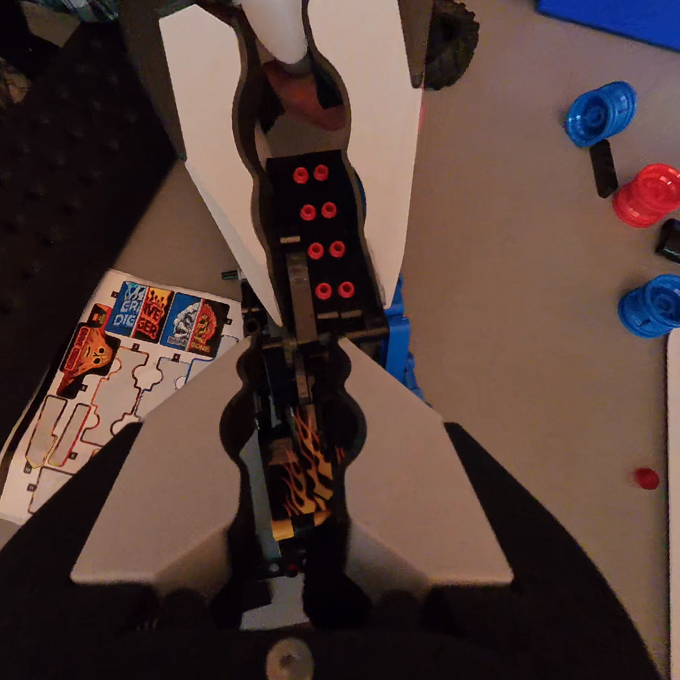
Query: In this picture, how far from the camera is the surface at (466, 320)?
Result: 10.0 inches
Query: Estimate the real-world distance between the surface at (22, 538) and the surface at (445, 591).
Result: 2.7 inches
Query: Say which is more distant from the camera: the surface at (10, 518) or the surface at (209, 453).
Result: the surface at (10, 518)
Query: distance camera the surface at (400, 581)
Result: 2.5 inches
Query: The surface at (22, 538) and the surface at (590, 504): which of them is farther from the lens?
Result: the surface at (590, 504)
